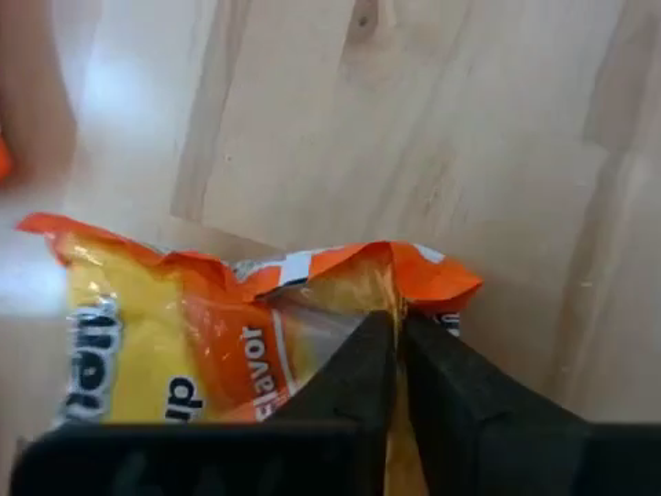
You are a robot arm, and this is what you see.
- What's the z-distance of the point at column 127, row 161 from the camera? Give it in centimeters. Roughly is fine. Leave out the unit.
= 15
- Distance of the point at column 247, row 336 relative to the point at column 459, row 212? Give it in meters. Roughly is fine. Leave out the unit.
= 0.06
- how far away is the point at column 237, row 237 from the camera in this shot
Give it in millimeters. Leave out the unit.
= 139
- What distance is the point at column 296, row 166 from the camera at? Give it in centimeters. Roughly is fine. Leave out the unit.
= 13
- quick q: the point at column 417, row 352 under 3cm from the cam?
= no
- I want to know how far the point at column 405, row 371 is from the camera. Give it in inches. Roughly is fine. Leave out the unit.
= 4
